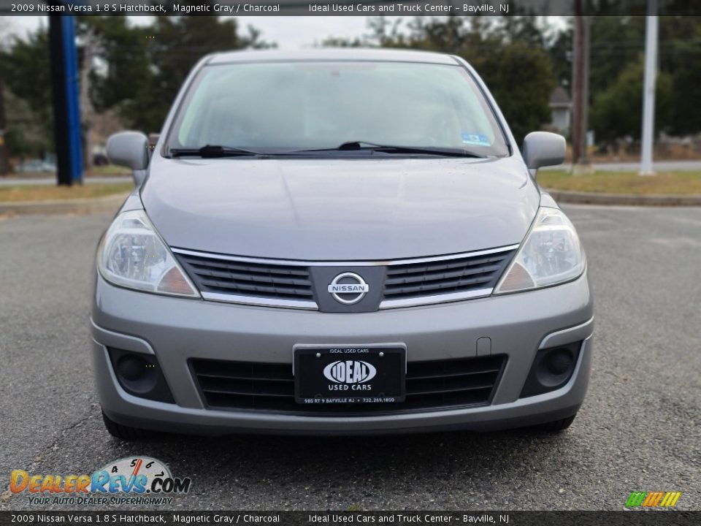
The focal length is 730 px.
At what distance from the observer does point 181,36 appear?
163 ft

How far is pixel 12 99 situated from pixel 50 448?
54.9 metres

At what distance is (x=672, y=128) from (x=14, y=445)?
50.0 meters

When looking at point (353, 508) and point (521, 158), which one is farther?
point (521, 158)

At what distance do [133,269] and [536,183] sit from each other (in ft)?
5.12

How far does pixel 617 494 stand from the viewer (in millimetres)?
2236

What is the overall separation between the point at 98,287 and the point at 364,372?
3.00 feet

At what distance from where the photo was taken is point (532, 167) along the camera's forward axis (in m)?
3.19

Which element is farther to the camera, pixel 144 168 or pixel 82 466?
pixel 144 168

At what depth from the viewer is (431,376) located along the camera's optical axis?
2.17m

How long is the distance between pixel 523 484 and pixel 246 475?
0.88 metres

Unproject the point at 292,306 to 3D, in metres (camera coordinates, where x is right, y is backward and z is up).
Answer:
(-0.17, -2.15, -0.13)

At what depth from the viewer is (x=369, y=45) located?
45.0 m

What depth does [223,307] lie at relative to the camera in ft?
7.13

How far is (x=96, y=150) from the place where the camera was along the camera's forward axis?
69250 mm

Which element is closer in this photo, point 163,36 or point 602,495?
point 602,495

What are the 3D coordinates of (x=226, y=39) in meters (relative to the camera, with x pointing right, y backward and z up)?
(-8.67, -51.31, 15.67)

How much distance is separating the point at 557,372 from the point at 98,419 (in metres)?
1.75

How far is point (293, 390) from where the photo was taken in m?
2.16

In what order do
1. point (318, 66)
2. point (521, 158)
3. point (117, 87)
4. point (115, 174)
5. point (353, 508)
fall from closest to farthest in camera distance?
point (353, 508)
point (521, 158)
point (318, 66)
point (115, 174)
point (117, 87)

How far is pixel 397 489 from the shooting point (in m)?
2.26

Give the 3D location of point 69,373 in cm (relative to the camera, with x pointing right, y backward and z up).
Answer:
(-133, -346, -52)

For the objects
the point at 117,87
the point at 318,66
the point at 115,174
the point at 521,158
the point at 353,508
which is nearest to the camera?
the point at 353,508
